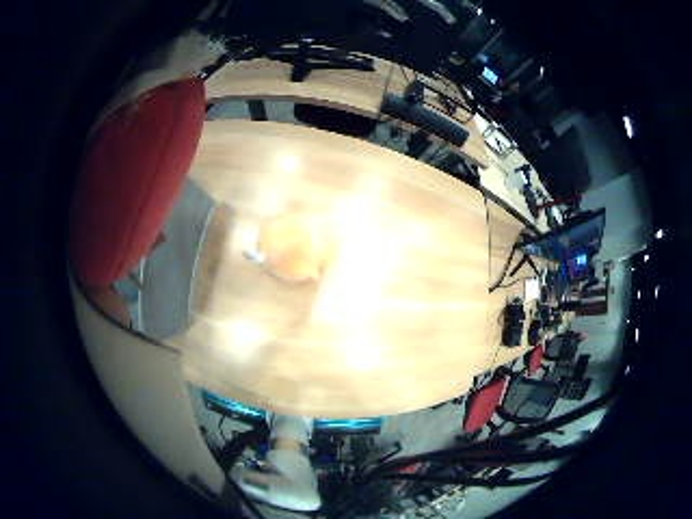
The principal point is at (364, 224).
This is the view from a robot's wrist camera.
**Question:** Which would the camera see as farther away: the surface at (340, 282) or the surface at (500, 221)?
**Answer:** surface at (500, 221)

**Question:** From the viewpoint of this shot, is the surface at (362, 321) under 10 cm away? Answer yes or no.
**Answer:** no

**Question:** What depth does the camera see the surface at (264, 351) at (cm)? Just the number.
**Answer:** 26.8

